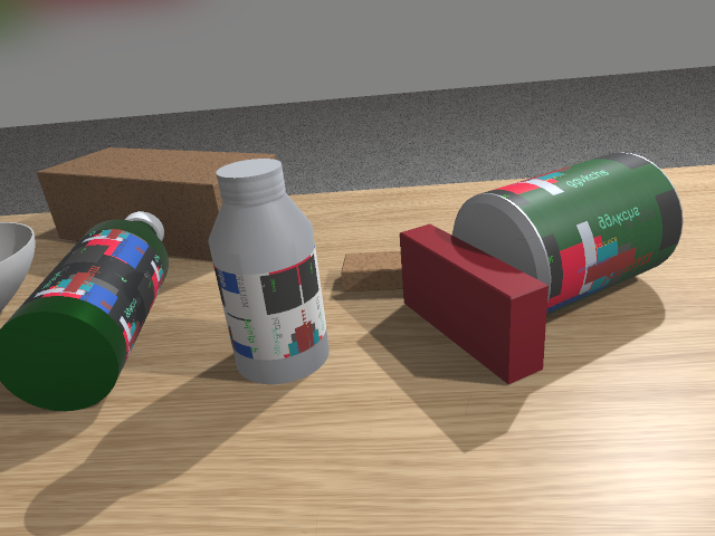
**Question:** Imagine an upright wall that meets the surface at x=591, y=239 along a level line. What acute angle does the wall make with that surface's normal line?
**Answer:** 67°

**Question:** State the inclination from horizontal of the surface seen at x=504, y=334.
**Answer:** 90°

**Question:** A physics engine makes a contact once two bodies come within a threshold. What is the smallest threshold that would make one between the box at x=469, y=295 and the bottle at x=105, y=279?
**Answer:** 14.8 centimetres

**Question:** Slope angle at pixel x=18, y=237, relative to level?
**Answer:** 68°

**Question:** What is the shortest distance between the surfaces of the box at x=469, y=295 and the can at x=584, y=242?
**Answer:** 0.5 centimetres

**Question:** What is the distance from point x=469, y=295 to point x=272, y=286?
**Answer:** 9.5 centimetres

